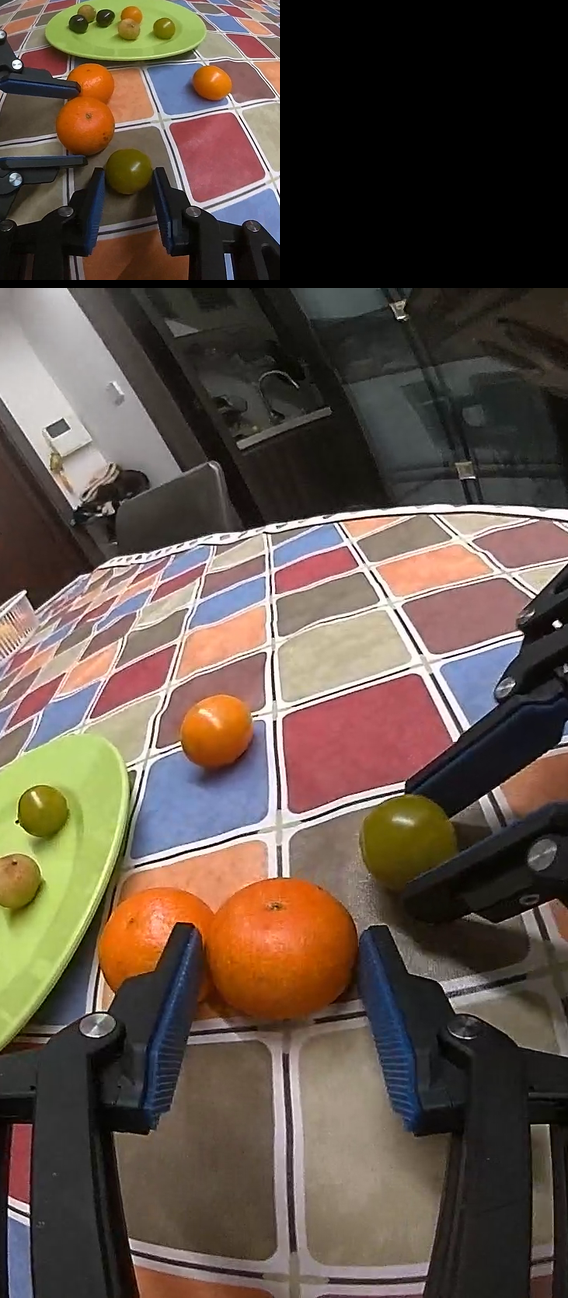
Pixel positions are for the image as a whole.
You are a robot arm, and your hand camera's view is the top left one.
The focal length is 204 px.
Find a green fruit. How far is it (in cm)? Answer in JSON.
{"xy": [128, 170], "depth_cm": 11.1}
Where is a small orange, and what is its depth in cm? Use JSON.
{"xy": [211, 83], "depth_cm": 16.5}
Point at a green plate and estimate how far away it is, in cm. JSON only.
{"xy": [178, 36], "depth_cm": 23.7}
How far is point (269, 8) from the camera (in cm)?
45.1
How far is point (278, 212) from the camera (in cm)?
10.9
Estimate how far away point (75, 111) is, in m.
0.128
